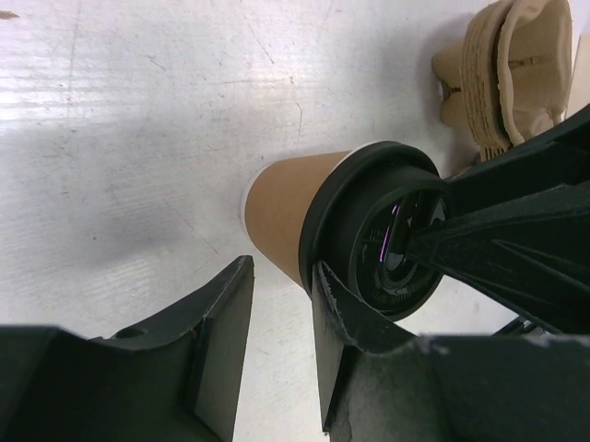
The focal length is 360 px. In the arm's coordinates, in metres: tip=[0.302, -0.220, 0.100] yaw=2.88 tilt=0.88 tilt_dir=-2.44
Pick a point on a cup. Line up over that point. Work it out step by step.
Cup: pixel (281, 212)
Where the gripper would land: (207, 230)
Error right in the image ~ 0.017 m
Error up in the image ~ 0.017 m
Image right, in the arm's axes = (cos(yaw), sin(yaw)) = (cos(2.88), sin(2.88)) = (-0.966, 0.259)
Image up, in the arm's axes = (-sin(yaw), cos(yaw)) = (-0.259, -0.966)
Move = error right * image right + error up * image up = 0.017 * (-0.966, 0.259) + 0.017 * (-0.259, -0.966) = (-0.021, -0.012) m
New position = tip + move = (0.302, -0.220) + (-0.021, -0.012) = (0.281, -0.232) m
Length of the move = sqrt((-0.021)**2 + (-0.012)**2) = 0.024 m
Lined up before the move (within 0.02 m)? 0.024 >= 0.02, so no
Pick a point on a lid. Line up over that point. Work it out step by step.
Lid: pixel (383, 239)
Where the gripper would land: (207, 230)
Error right in the image ~ 0.040 m
Error up in the image ~ 0.010 m, ignoring height (the point only appears below the landing spot because of the viewpoint)
Image right, in the arm's axes = (cos(yaw), sin(yaw)) = (cos(2.88), sin(2.88)) = (-0.966, 0.259)
Image up, in the arm's axes = (-sin(yaw), cos(yaw)) = (-0.259, -0.966)
Move = error right * image right + error up * image up = 0.040 * (-0.966, 0.259) + 0.010 * (-0.259, -0.966) = (-0.041, 0.001) m
New position = tip + move = (0.302, -0.220) + (-0.041, 0.001) = (0.261, -0.219) m
Length of the move = sqrt((-0.041)**2 + 0.001**2) = 0.041 m
Lined up before the move (within 0.02 m)? 0.041 >= 0.02, so no
